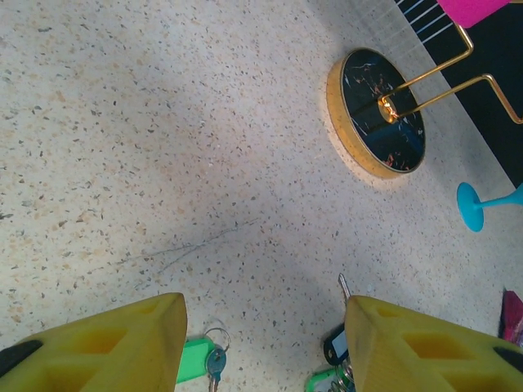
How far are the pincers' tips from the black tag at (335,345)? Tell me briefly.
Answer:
Looks like 195 mm.
